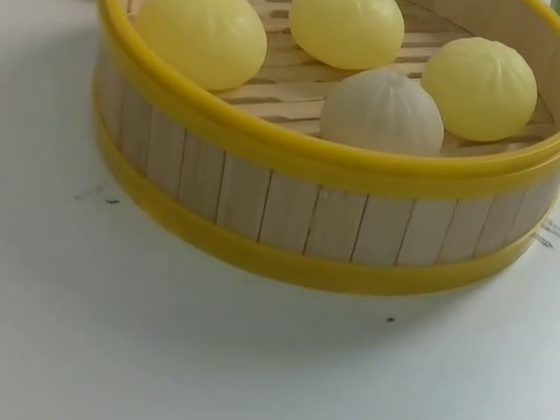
Input: Can you estimate how far the spot at 460,188 is from the spot at 522,250?
A: 0.130 meters
B: 0.075 meters
Output: B: 0.075 meters
Input: Say the depth of the spot at 506,267.
A: 0.077 meters
B: 0.385 meters
C: 0.131 meters
D: 0.225 meters
Output: B: 0.385 meters
Input: Please compute the straight-line distance between the spot at 448,412 and the spot at 9,77.
A: 0.127 meters
B: 0.065 meters
C: 0.247 meters
D: 0.484 meters
Output: C: 0.247 meters
